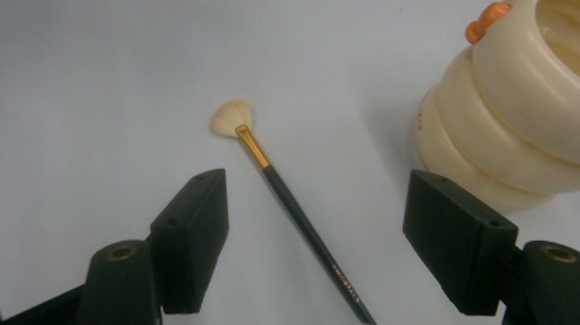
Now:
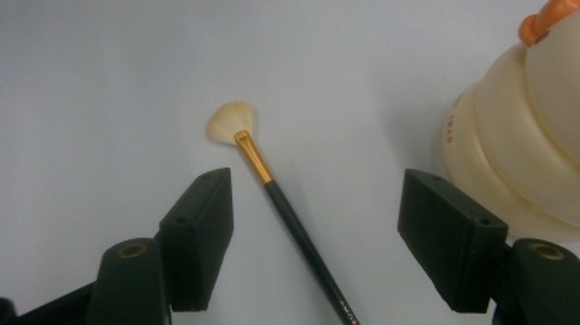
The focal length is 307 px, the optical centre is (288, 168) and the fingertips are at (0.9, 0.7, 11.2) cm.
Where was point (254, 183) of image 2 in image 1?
[254, 170]
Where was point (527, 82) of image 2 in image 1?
[474, 72]
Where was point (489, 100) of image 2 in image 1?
[448, 90]
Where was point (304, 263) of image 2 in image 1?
[307, 246]
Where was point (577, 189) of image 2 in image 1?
[525, 159]
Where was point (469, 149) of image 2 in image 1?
[437, 134]
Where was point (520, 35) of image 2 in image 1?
[467, 37]
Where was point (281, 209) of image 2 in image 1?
[279, 192]
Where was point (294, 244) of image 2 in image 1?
[295, 225]
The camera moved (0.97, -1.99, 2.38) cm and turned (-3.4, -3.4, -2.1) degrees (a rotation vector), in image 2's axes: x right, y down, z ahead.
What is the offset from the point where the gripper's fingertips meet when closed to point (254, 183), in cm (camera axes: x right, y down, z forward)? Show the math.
Match in image 1: (254, 170)
Lens distortion: small
Corrected for the turn = (254, 170) rotated by (3.4, 3.4, 2.1) degrees = (273, 151)
Shift in y = 151 - 183 = -32 px
Pixels from centre = 151 - 168 = -17 px
Depth = (focal length * move down - pixels from centre * move ahead) / shift = (307 * (-1.99) - (-17) * 2.38) / (-32) = (-610.93 - (-40.46)) / (-32) = -570.47 / (-32) = 17.8 cm
Right of the camera = (x - centre x) * depth / focal length = (254 - 288) * 17.8 / 307 = -2.0 cm
Down from the camera = (y - centre y) * depth / focal length = (183 - 168) * 17.8 / 307 = 0.9 cm
From the fingertips = (right, down, depth) - fingertips = (-2.0, 0.9, 17.8) - (0.9, 0.7, 11.2) = (-2.9, 0.2, 6.6) cm
Would closing now pinch that exact spot? no
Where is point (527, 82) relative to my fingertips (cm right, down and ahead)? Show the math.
Match in image 1: (474, 72)
Lens distortion: small
Corrected for the turn = (474, 72) rotated by (3.4, 3.4, 2.1) degrees = (508, 55)
Shift in y = 55 - 82 = -27 px
Pixels from centre = 55 - 168 = -113 px
Depth = (focal length * move down - pixels from centre * move ahead) / shift = (307 * (-1.99) - (-113) * 2.38) / (-27) = (-610.93 - (-268.94)) / (-27) = -341.99 / (-27) = 12.7 cm
Right of the camera = (x - centre x) * depth / focal length = (527 - 288) * 12.7 / 307 = 9.9 cm
Down from the camera = (y - centre y) * depth / focal length = (82 - 168) * 12.7 / 307 = -3.6 cm
From the fingertips = (right, down, depth) - fingertips = (9.9, -3.6, 12.7) - (0.9, 0.7, 11.2) = (9.0, -4.3, 1.5) cm
Would closing now pinch that exact spot? no
